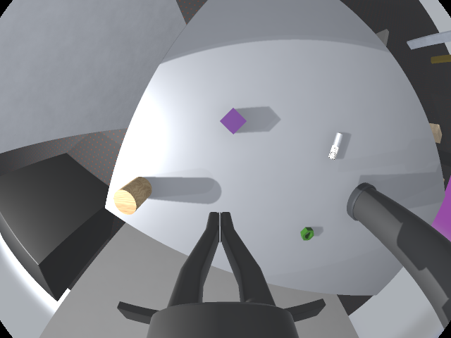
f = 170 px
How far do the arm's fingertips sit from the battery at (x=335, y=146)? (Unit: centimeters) 24.0 cm.
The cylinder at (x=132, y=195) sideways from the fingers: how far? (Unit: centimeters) 13.2 cm left.
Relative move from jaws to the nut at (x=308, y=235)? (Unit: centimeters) 18.8 cm right, then 12.5 cm down, then 10.3 cm forward.
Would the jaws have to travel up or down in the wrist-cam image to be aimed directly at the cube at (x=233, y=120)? Up.
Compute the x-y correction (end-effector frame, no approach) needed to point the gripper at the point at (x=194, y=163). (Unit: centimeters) 4.2 cm left, then 3.2 cm up.
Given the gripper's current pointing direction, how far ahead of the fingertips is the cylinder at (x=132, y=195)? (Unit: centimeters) 6.0 cm.
